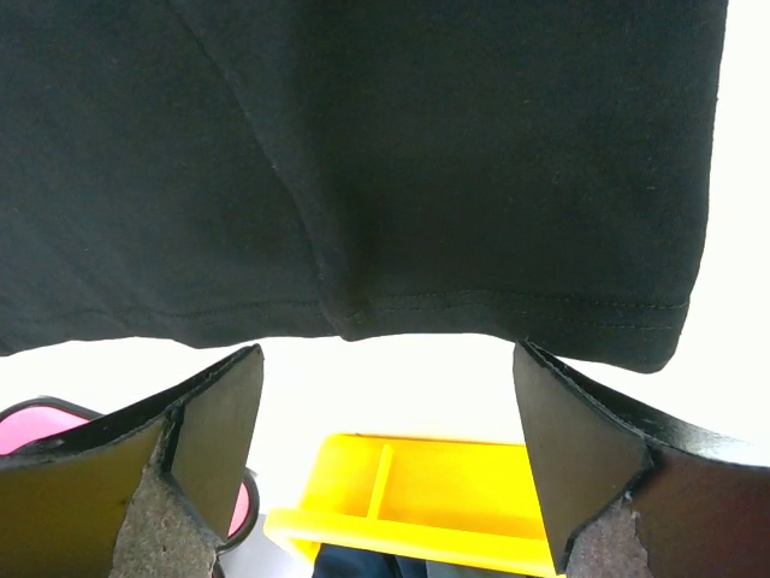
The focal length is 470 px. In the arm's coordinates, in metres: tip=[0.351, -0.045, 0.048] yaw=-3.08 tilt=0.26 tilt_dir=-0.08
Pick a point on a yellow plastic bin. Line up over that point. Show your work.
Yellow plastic bin: at (455, 502)
Where the gripper would land: (406, 287)
Error right in the picture ≈ 0.033 m
Error up in the picture ≈ -0.115 m
Picture right, in the arm's axes = (cos(yaw), sin(yaw)) = (cos(-3.08), sin(-3.08)) = (-0.998, -0.062)
Picture up, in the arm's axes = (-sin(yaw), cos(yaw)) = (0.062, -0.998)
Move = error right · picture right + error up · picture up = 0.033 · (-0.998, -0.062) + (-0.115) · (0.062, -0.998) = (-0.040, 0.113) m
Target = tip + move = (0.351, -0.045) + (-0.040, 0.113) = (0.311, 0.068) m
Length of the move = √((-0.040)² + 0.113²) = 0.120 m
Lined up already (within 0.02 m)? 0.120 ≥ 0.02, so no
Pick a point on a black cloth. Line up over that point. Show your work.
Black cloth: at (231, 171)
Where the gripper would land: (406, 287)
Error right in the picture ≈ -0.058 m
Error up in the picture ≈ 0.038 m
Picture right, in the arm's axes = (cos(yaw), sin(yaw)) = (cos(-3.08), sin(-3.08)) = (-0.998, -0.062)
Picture up, in the arm's axes = (-sin(yaw), cos(yaw)) = (0.062, -0.998)
Move = error right · picture right + error up · picture up = -0.058 · (-0.998, -0.062) + 0.038 · (0.062, -0.998) = (0.060, -0.034) m
Target = tip + move = (0.351, -0.045) + (0.060, -0.034) = (0.411, -0.079) m
Length of the move = √(0.060² + (-0.034)²) = 0.069 m
Lined up already (within 0.02 m)? 0.069 ≥ 0.02, so no
